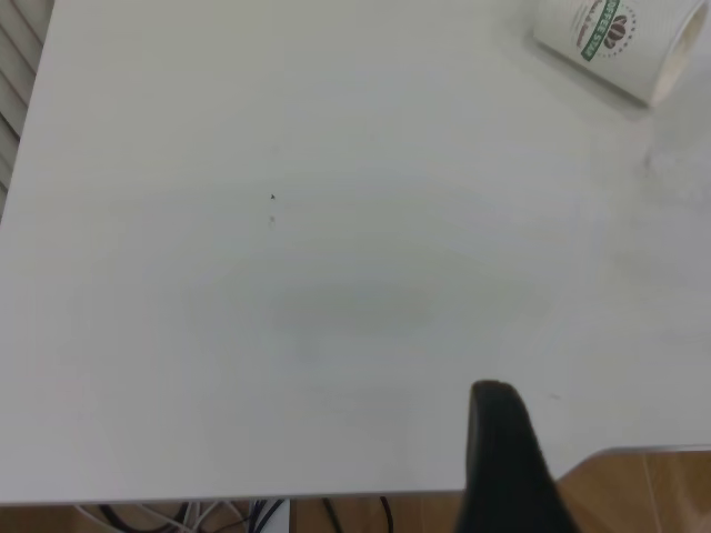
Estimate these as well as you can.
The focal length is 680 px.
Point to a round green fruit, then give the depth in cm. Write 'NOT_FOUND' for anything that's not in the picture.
NOT_FOUND
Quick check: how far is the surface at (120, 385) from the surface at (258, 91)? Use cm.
28.1 cm
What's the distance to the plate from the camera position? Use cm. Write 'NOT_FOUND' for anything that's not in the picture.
NOT_FOUND
